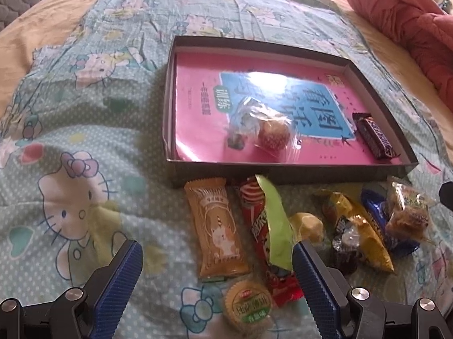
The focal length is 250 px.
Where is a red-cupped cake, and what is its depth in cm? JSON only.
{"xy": [271, 134], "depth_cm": 22.5}
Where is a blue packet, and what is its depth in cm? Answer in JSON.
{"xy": [384, 221], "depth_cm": 20.3}
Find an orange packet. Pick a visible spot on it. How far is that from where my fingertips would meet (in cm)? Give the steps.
Where the fingertips would meet: pixel (219, 243), depth ≈ 13.1 cm
Orange packet: pixel (219, 229), depth ≈ 18.0 cm
Ahead = object depth − fingertip depth = 18.0 − 13.1 = 4.9 cm
Right of the fingertips ≈ 0.0 cm
Down from the fingertips ≈ 0.2 cm
Straight-line distance = √(ahead² + right² + down²) = √(4.9² + 0.0² + 0.2²) = 4.9 cm
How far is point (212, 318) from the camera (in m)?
0.15
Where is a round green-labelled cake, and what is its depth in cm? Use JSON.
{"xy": [248, 307], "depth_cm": 14.6}
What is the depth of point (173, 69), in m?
0.29
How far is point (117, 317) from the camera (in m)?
0.08
